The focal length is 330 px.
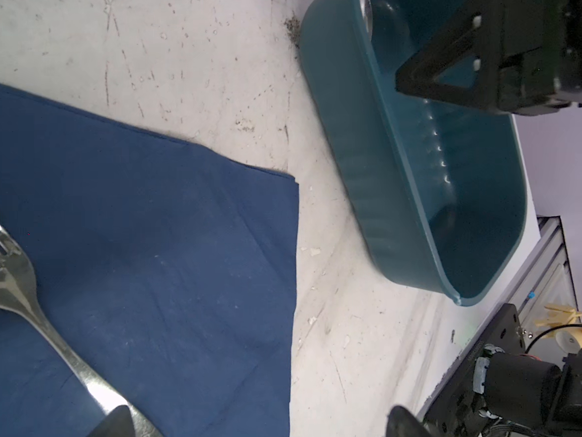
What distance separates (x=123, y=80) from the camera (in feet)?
0.579

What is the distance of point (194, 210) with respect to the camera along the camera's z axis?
0.632ft

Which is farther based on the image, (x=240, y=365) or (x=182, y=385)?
(x=240, y=365)

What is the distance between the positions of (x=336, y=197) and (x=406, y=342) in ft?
0.481

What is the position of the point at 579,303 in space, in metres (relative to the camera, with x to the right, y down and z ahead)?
(0.489, 0.137, 0.608)

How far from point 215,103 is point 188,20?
0.047 m

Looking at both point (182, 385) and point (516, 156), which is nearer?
point (182, 385)

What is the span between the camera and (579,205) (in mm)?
544

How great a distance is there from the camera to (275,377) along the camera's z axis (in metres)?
0.218

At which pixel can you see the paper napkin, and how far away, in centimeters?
(157, 250), 17.8 centimeters

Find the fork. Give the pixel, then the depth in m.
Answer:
(12, 286), 0.139 m

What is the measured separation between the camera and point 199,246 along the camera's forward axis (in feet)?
0.633

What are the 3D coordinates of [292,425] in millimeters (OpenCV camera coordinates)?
(1, 136, 230)

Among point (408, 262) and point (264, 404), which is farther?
point (408, 262)

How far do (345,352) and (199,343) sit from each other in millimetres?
125

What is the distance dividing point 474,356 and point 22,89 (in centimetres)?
43.9

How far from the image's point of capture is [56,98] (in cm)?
15.7

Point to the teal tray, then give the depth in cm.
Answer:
(373, 173), 23.7 cm

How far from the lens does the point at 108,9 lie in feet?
0.572

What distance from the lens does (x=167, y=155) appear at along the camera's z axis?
0.185 metres
